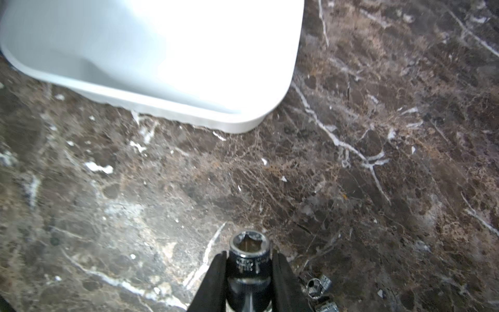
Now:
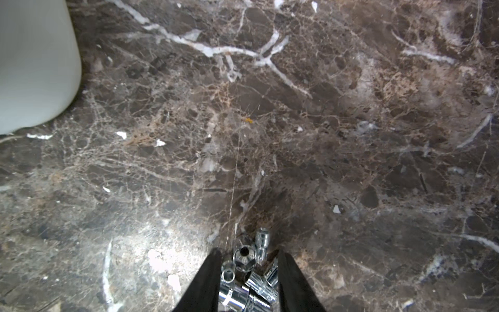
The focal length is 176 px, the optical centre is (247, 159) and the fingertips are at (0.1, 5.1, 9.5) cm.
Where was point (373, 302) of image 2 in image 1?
out of view
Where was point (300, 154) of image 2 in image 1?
[369, 238]
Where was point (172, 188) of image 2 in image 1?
[278, 211]
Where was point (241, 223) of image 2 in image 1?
[310, 262]
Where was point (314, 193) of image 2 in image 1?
[368, 271]
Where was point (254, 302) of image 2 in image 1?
out of view
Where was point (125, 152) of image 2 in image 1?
[261, 172]
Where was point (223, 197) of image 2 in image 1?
[307, 236]
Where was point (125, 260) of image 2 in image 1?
[227, 240]
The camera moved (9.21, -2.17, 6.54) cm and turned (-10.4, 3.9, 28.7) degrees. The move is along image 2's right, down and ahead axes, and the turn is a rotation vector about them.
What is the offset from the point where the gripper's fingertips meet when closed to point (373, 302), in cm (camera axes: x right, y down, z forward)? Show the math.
Same point in image 1: out of view, so can't triangulate
Depth by eye ~ 14.5 cm
Right of the camera ~ 10.4 cm
Down from the camera ~ 11.0 cm
Offset = (right, down, depth) - fingertips = (10.4, 11.0, 14.5) - (0.1, 5.1, 9.5) = (10.3, 5.9, 5.0) cm
Between the fingers? no
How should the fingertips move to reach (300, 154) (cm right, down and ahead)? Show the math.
Same point in image 1: (369, 238)
Lens distortion: small
With the camera's turn undone = (369, 238) rotated by (10.4, -3.9, -28.7) degrees = (362, 142)
Shift in x = 362 - 300 = 62 px
Pixels from centre = 362 - 247 = 115 px
Depth = (focal length * move right - pixels from centre * move ahead) / shift = (176 * 9.21 - 115 * 6.54) / 62 = (1620.96 - 752.1) / 62 = 868.86 / 62 = 14.0 cm
Right of the camera = (x - centre x) * depth / focal length = (300 - 247) * 14.0 / 176 = 4.2 cm
Down from the camera = (y - centre y) * depth / focal length = (154 - 159) * 14.0 / 176 = -0.4 cm
Offset = (right, down, depth) - fingertips = (4.2, -0.4, 14.0) - (0.1, 5.1, 9.5) = (4.1, -5.5, 4.5) cm
Between the fingers? no
